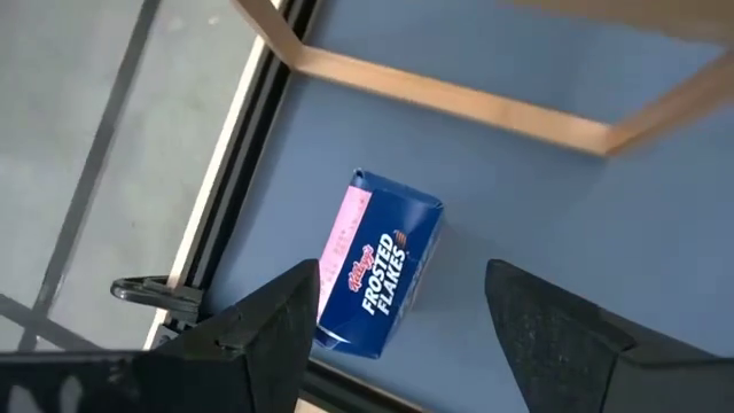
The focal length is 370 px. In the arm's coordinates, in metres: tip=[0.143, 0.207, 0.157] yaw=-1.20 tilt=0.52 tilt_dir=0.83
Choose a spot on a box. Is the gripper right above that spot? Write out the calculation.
Box: pixel (381, 242)
Spot straight below the gripper: (423, 268)
Gap right in the image ≈ -0.017 m
Gap up in the image ≈ 0.011 m
Image right, in the arm's axes = (cos(yaw), sin(yaw)) = (cos(-1.20), sin(-1.20)) = (0.362, -0.932)
Image up, in the arm's axes = (-sin(yaw), cos(yaw)) = (0.932, 0.362)
Move = gap right × image right + gap up × image up = -0.017 × (0.362, -0.932) + 0.011 × (0.932, 0.362) = (0.004, 0.020) m
Goal = tip + move = (0.143, 0.207) + (0.004, 0.020) = (0.147, 0.227) m
Length of the move = √(0.004² + 0.020²) = 0.02040 m
Lined up (within 0.02 m)? 0.02040 ≥ 0.02, so no
